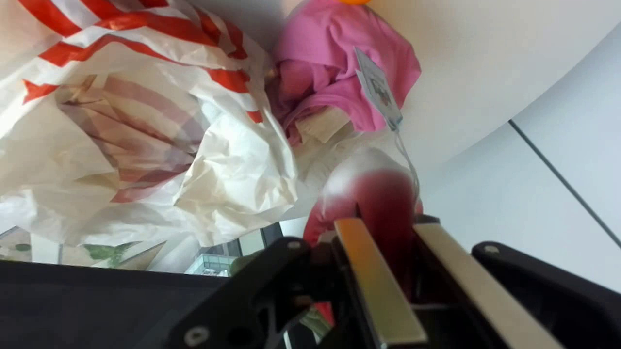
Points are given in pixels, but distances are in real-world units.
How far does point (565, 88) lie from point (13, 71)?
88.3 centimetres

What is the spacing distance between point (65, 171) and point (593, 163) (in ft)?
2.851

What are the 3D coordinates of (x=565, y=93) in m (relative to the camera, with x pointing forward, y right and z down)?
(0.723, 0.515, -0.169)

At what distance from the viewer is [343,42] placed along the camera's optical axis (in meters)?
0.390

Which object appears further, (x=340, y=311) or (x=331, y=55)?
(x=331, y=55)

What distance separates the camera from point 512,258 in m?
0.117

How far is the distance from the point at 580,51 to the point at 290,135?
0.536m

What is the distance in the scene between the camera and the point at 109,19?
307 millimetres

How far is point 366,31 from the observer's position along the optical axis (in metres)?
0.391

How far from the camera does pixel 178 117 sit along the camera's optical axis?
0.451m

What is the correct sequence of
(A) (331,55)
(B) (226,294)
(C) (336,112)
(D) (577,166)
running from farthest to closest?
(D) (577,166), (C) (336,112), (A) (331,55), (B) (226,294)

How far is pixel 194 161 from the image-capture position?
422 mm

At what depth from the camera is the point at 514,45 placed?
1.819 feet

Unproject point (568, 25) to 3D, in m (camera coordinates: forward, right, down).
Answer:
(0.552, 0.399, -0.235)

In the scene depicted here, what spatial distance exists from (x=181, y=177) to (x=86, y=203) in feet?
0.387

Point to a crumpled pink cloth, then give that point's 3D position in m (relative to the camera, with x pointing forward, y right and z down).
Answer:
(335, 54), at (0.394, 0.026, -0.136)

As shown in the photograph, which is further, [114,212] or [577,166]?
[577,166]

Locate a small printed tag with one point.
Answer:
(380, 89)

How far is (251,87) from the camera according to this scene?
0.384 meters
